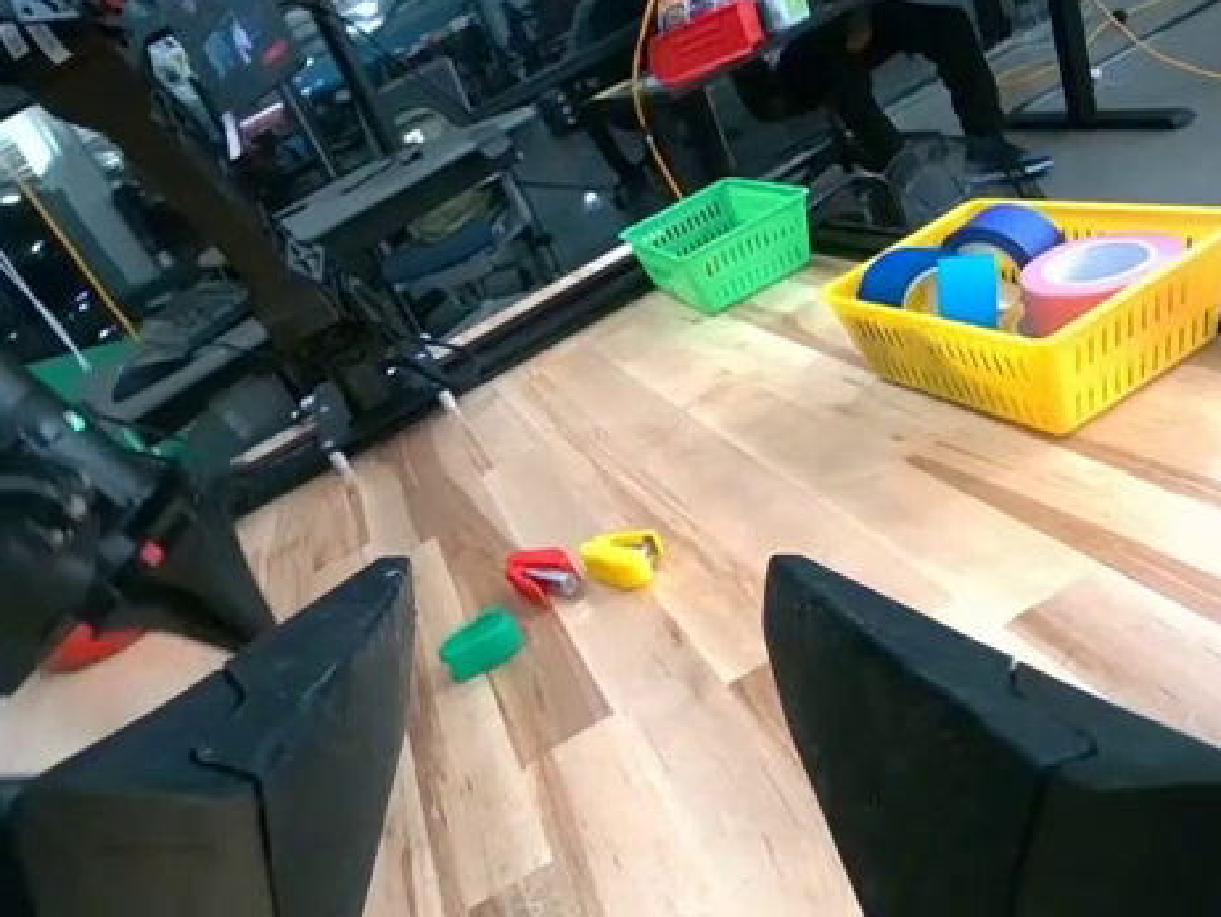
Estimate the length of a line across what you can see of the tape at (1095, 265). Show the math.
Real size ≈ 6.1 cm
Edges: (1027, 307), (1149, 233)
Apparent size = √((1149 − 1027)² + (307 − 233)²) = 143 px
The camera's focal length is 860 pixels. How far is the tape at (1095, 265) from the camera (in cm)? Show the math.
Depth = focal length × real size ÷ apparent size = 860 × 6.1 ÷ 143 = 36.7 cm
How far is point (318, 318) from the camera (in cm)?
69.0
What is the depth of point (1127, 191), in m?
2.396
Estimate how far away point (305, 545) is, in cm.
63.1
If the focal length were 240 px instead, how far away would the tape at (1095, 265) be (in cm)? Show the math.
Depth = focal length × real size ÷ apparent size = 240 × 6.1 ÷ 143 = 10.2 cm
